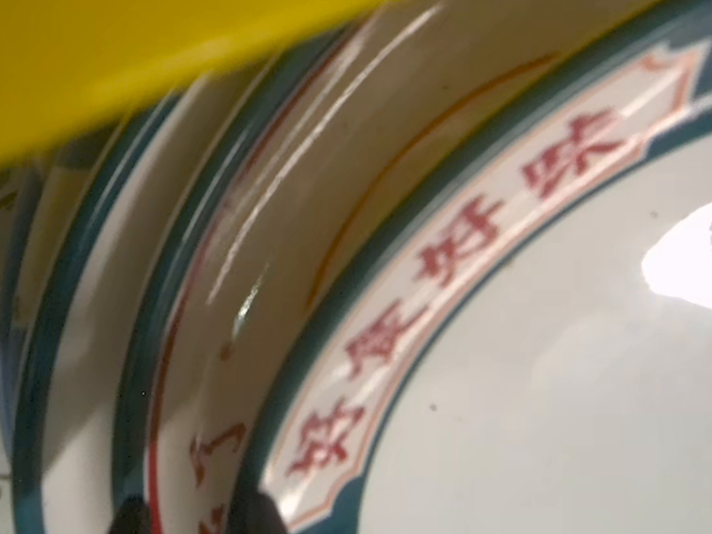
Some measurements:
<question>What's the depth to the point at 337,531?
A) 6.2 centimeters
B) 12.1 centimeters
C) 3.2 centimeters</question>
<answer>B</answer>
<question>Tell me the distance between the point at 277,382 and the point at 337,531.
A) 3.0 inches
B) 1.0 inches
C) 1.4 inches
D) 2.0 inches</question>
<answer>C</answer>
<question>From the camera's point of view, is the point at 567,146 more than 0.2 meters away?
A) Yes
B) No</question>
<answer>B</answer>
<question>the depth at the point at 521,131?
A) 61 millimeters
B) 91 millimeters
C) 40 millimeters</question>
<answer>B</answer>
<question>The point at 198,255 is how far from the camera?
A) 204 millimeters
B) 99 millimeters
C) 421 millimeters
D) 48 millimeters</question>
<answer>B</answer>
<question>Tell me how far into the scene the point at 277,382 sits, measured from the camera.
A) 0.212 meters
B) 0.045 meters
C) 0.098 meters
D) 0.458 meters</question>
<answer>C</answer>
